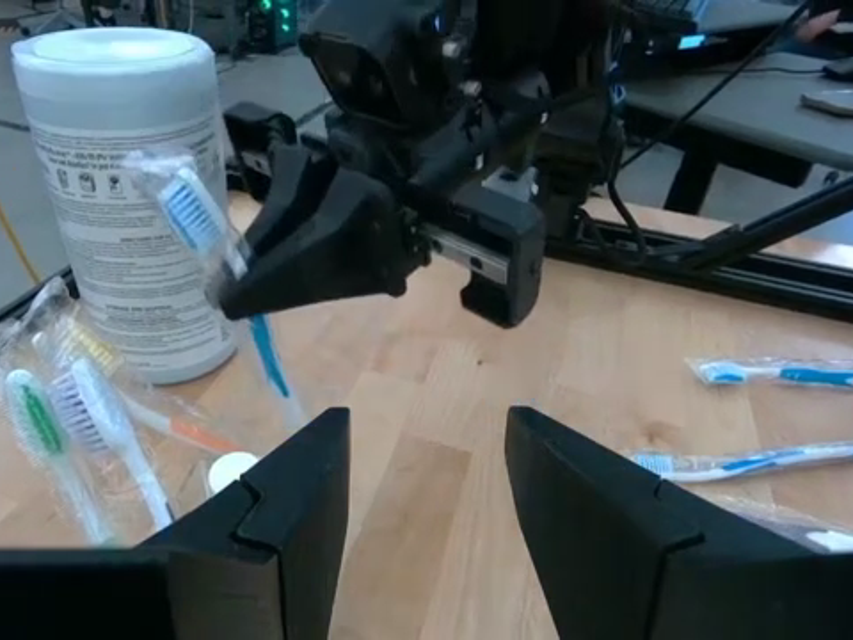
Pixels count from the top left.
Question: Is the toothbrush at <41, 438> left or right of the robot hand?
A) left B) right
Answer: A) left

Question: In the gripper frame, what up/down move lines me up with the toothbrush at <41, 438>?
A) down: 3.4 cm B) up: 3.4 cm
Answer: A) down: 3.4 cm

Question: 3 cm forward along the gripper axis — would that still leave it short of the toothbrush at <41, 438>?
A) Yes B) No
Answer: A) Yes

